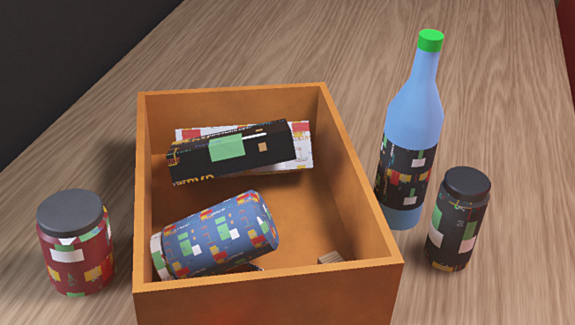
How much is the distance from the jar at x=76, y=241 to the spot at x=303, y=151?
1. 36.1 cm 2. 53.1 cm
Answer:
1
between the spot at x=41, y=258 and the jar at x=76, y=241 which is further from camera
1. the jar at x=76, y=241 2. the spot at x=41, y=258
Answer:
2
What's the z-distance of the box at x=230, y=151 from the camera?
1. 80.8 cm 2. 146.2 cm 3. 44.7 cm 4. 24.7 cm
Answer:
1
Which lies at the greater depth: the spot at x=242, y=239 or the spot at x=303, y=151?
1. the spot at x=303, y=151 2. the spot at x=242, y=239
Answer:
1
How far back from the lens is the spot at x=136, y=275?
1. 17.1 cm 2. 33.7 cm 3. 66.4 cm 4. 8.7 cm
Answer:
3
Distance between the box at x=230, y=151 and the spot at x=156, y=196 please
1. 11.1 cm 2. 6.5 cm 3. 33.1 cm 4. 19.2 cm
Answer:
4
